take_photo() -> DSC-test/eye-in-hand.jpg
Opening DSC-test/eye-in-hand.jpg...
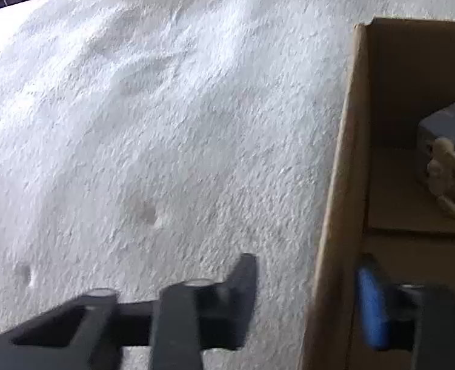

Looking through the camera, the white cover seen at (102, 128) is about 15.0 inches away.
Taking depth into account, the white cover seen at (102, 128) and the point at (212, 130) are 4.2 inches apart.
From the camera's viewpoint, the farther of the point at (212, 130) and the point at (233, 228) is the point at (212, 130).
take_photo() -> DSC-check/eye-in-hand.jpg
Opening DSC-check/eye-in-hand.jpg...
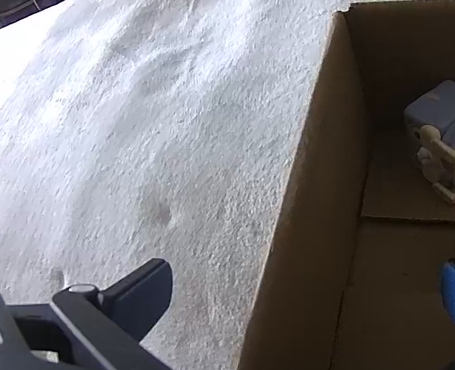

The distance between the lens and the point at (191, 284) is 10.4 inches.
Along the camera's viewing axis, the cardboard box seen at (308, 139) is 6.7 inches out.
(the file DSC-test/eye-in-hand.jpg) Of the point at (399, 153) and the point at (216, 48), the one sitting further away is the point at (216, 48).
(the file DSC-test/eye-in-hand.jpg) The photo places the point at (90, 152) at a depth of 14.1 inches.
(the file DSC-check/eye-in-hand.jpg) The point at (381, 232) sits 8.9 inches from the camera.
